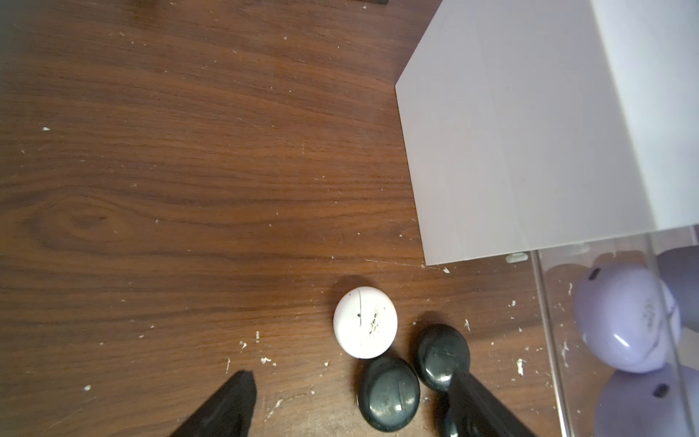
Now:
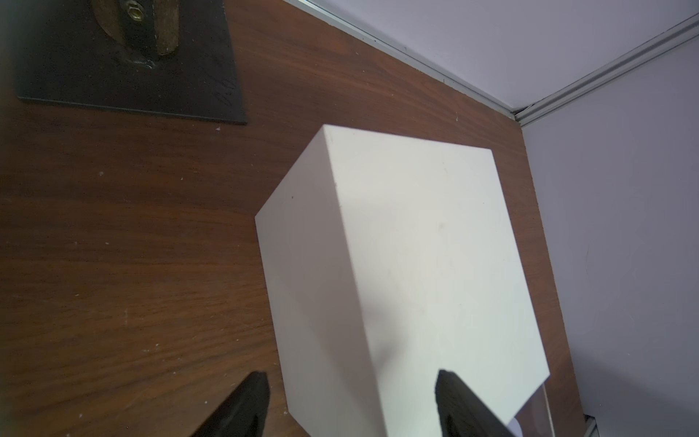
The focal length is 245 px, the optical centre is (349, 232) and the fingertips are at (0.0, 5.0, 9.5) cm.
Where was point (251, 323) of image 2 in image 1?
[393, 178]
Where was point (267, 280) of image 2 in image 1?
[407, 141]
